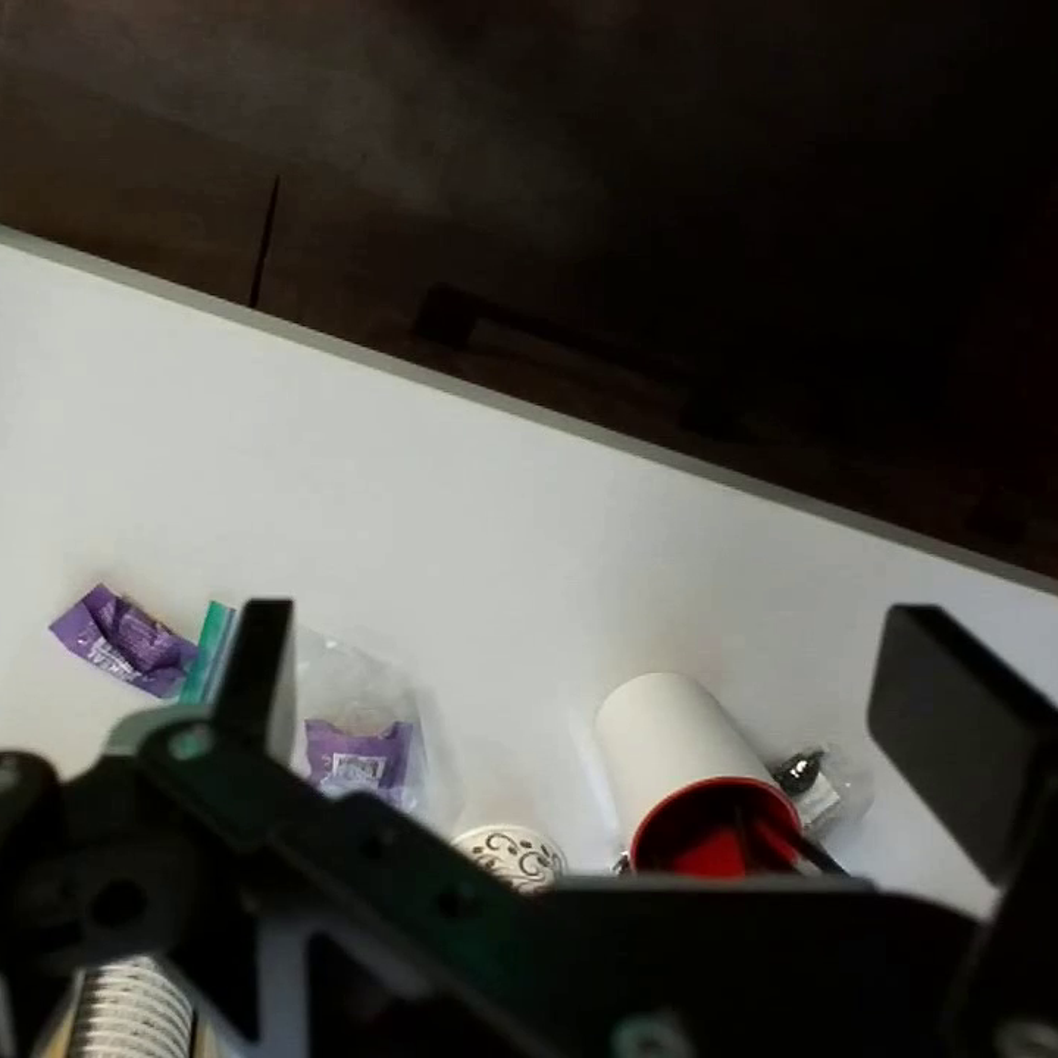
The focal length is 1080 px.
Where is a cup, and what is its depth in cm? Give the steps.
Pixel: (672, 791)
Edge pixels: (612, 796), (760, 760)
Size in the image = √((760 - 612)² + (796 - 760)²) = 152 px
Physical size ≈ 8.0 cm
Distance = focal length · physical size / size in the image = 1080 · 8.0 / 152 = 56.8 cm
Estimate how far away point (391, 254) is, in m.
1.462
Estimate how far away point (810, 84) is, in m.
1.397
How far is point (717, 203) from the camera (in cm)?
145.4
